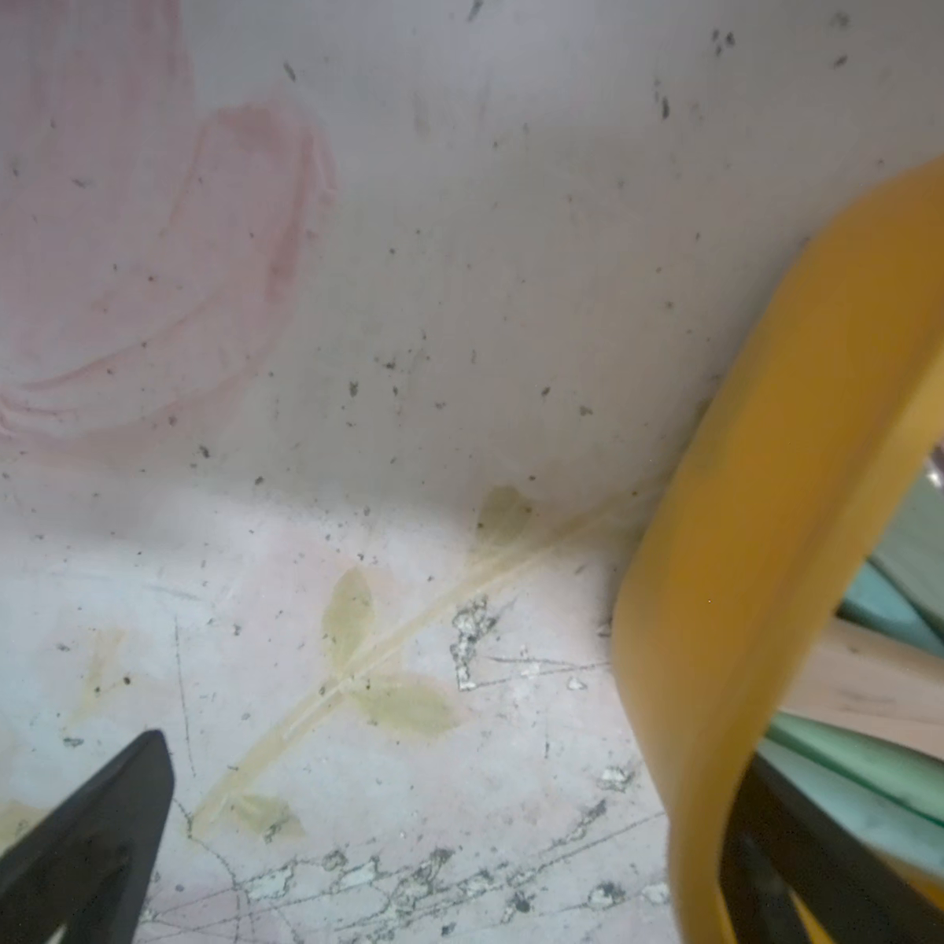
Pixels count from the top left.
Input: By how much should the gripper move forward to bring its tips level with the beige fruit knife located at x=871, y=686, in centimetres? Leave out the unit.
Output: 1.2
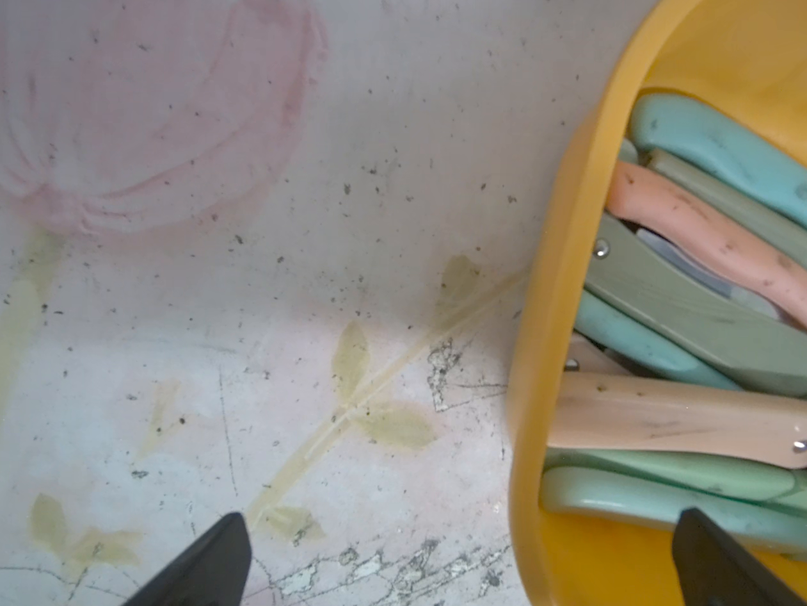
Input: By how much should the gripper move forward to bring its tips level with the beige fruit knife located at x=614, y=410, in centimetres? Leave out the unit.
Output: 3.4
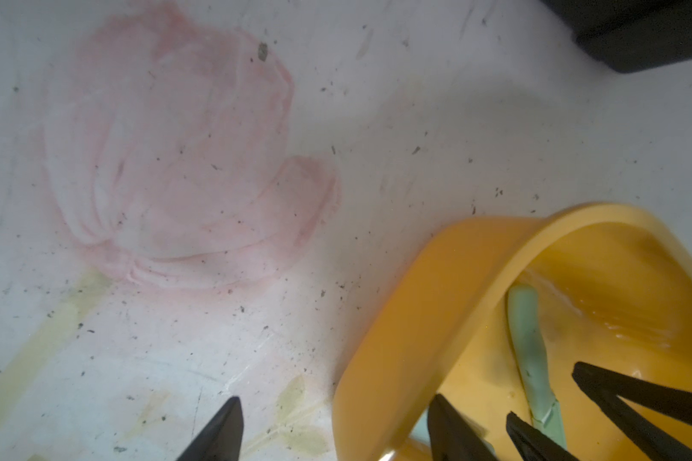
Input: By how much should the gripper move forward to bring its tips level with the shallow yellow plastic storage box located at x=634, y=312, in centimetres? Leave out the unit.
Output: 7.2
